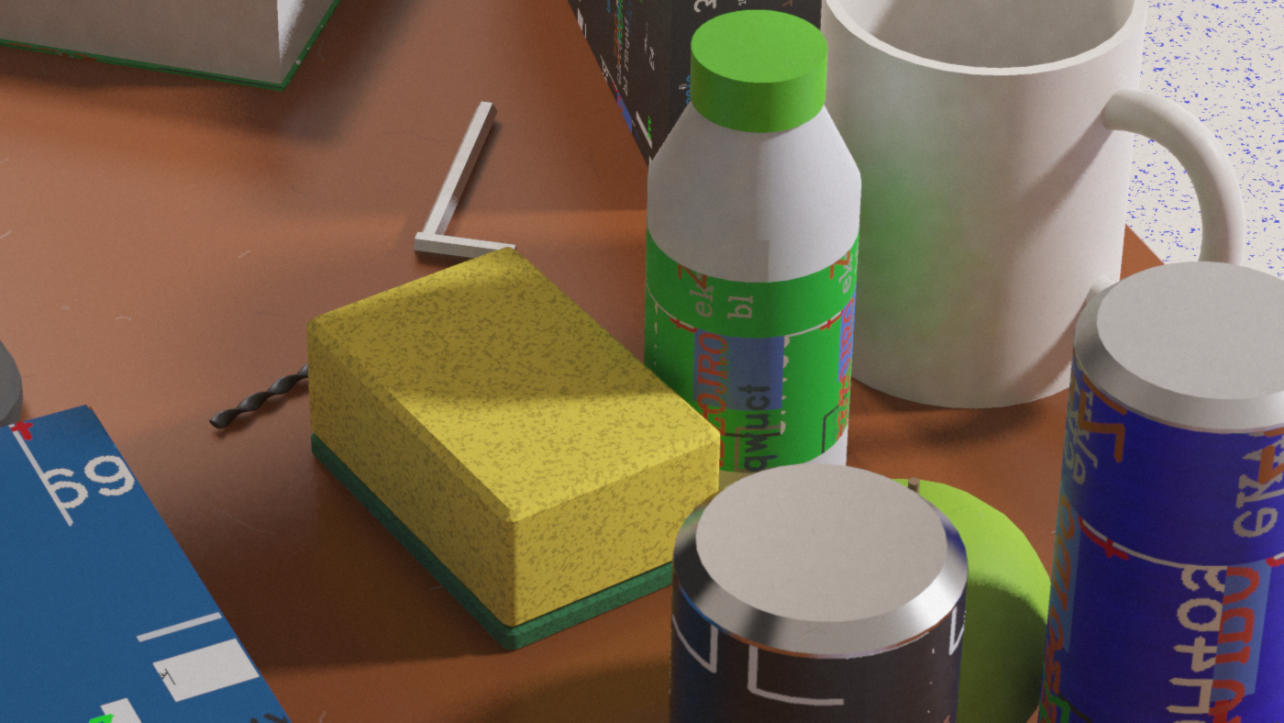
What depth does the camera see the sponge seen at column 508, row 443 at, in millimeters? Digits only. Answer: 918
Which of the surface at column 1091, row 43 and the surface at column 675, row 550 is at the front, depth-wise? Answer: surface at column 675, row 550
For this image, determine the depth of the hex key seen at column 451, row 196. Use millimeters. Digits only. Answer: 1057
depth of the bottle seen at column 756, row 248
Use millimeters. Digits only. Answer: 913
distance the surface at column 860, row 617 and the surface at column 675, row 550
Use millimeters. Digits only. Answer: 39
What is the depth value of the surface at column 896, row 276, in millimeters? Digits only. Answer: 980
